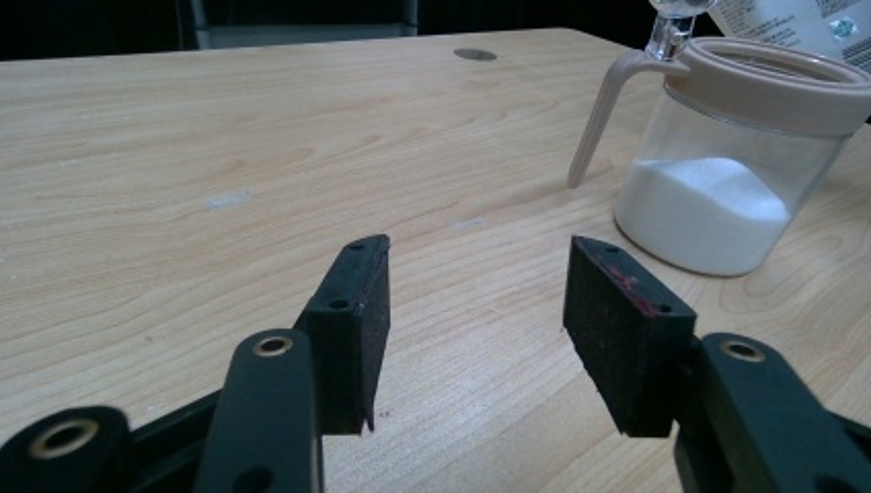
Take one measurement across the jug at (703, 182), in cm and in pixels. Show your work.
True span ≈ 11.6 cm
Endpoints: (672, 263), (757, 43)
Apparent span = √((757 − 672)² + (263 − 43)²) = 236 px
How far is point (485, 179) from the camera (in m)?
0.277
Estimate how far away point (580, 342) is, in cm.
9.7
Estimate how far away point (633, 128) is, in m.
0.371
